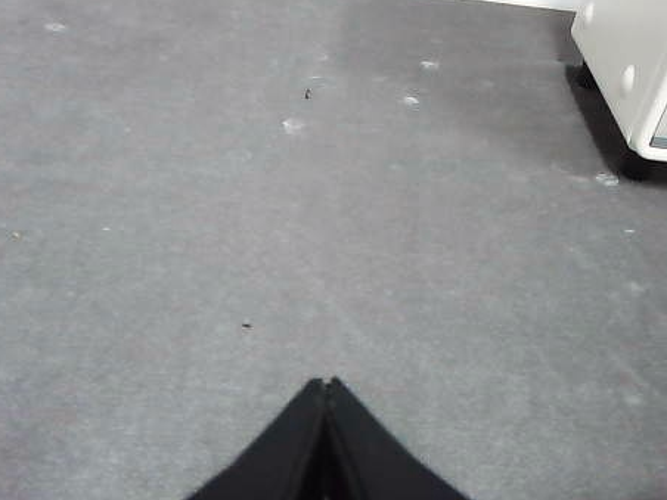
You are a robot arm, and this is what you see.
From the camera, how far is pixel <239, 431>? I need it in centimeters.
~25.1cm
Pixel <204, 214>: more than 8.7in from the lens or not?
Yes
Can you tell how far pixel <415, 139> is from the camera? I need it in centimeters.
~45.2cm
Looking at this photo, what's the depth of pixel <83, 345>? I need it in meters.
~0.277m
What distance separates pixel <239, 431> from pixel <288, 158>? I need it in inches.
~8.1in
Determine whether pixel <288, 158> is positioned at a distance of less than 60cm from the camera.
Yes
